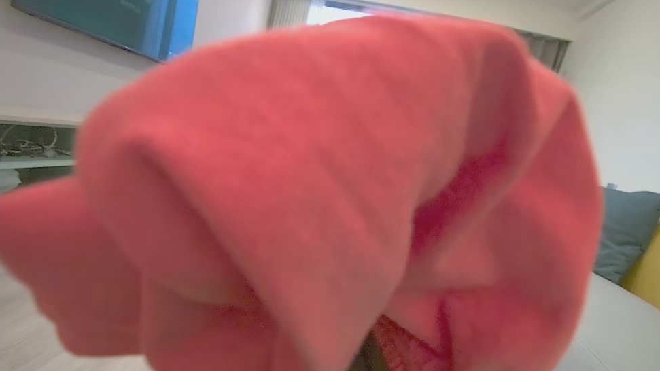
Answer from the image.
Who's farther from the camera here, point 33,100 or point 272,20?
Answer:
point 272,20
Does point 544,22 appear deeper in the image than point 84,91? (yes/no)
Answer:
Yes.
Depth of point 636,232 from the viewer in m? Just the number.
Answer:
1.35
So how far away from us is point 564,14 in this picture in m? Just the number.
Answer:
3.40
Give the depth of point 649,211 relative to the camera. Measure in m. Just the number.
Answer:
1.35
